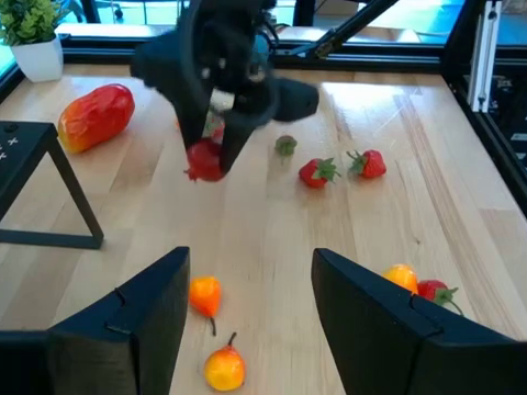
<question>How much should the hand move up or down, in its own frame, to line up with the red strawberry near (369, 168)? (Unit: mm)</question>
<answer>51 millimeters down</answer>
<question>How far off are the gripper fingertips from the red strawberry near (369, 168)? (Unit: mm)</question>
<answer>356 millimeters</answer>
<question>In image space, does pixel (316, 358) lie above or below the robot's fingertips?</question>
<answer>below</answer>
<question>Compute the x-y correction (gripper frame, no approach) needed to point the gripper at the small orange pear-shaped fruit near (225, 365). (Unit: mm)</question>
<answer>4 millimeters to the left; 152 millimeters down</answer>
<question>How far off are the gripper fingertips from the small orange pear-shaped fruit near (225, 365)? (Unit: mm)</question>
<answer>189 millimeters</answer>
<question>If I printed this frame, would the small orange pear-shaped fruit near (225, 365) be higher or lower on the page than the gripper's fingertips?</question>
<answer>lower</answer>
